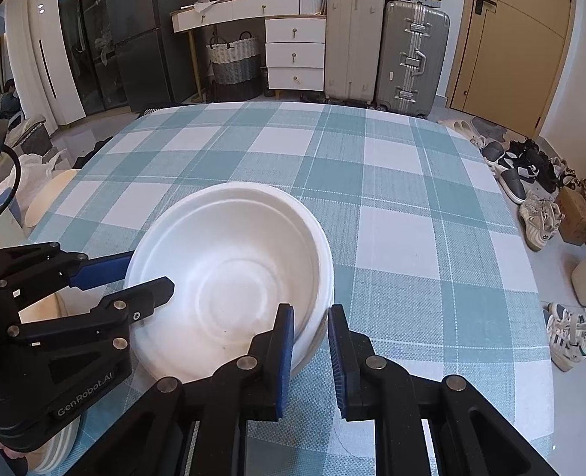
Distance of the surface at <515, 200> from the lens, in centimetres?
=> 96.9 centimetres.
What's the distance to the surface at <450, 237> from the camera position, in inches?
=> 9.6 inches.
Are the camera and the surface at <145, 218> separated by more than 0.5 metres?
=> No.
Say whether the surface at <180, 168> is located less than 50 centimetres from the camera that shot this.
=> Yes.
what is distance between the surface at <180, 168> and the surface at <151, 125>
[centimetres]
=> 24.2 centimetres.
